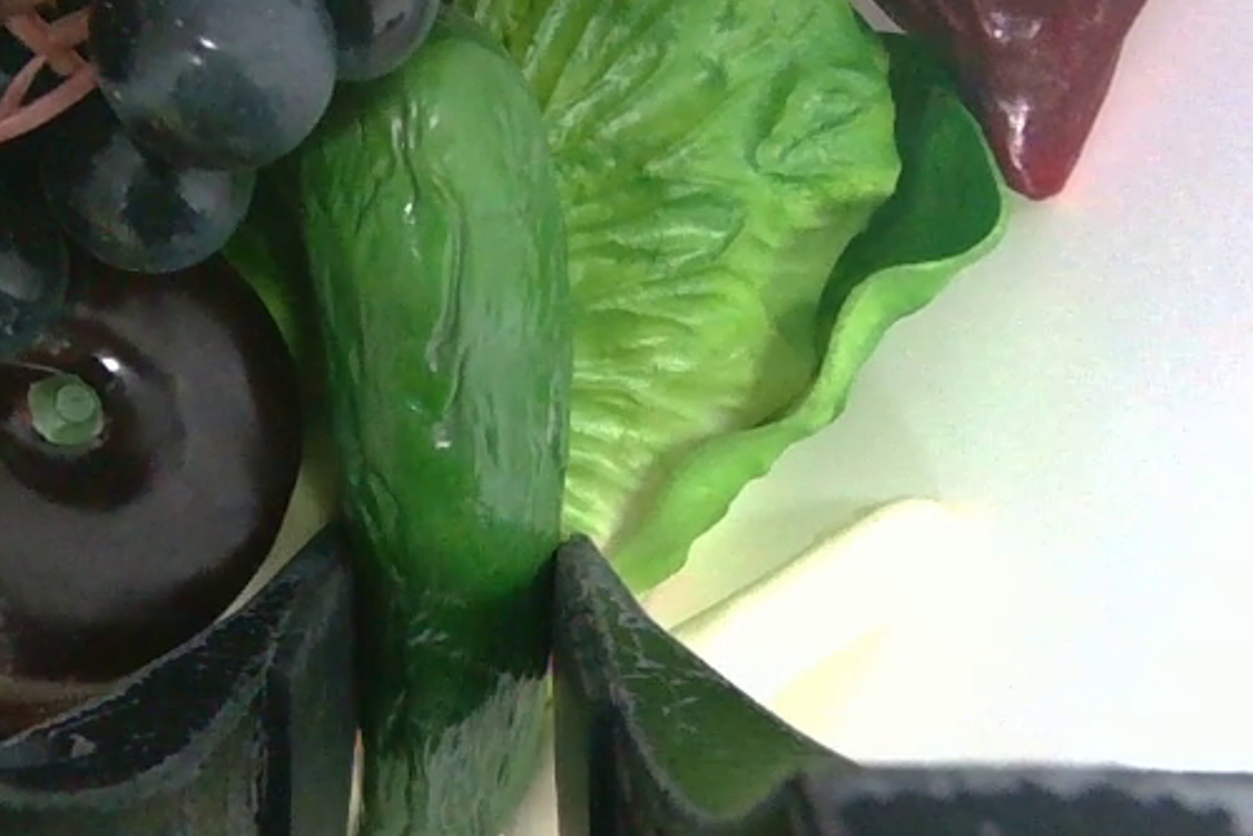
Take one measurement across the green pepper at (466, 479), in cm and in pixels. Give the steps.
True size: about 2.7 cm
Edges: (339, 489), (567, 472)
Size in the image = sqrt((567 - 339)^2 + (489 - 472)^2) = 229 px
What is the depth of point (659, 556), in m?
0.151
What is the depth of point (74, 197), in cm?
9.2
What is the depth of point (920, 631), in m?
0.153
